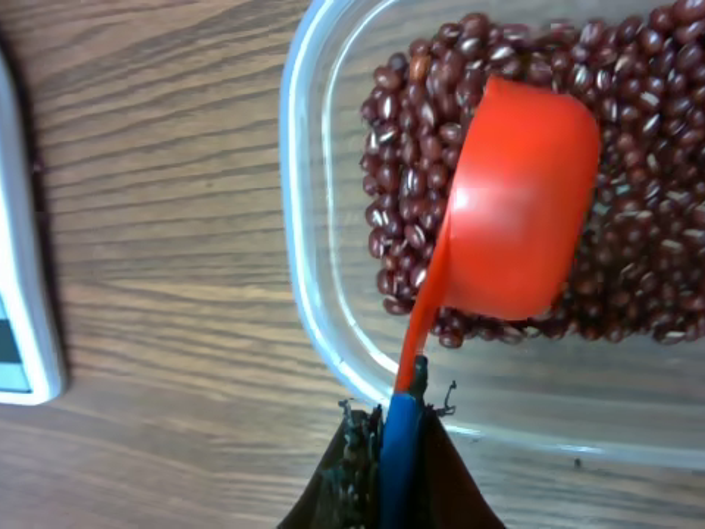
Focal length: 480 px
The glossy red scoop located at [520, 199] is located 5 cm from the end effector's fingertips.
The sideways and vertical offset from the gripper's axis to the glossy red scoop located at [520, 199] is 2 cm to the right and 4 cm up.
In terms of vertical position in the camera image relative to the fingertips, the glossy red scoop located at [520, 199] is further up.
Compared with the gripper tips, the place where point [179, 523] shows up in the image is lower.
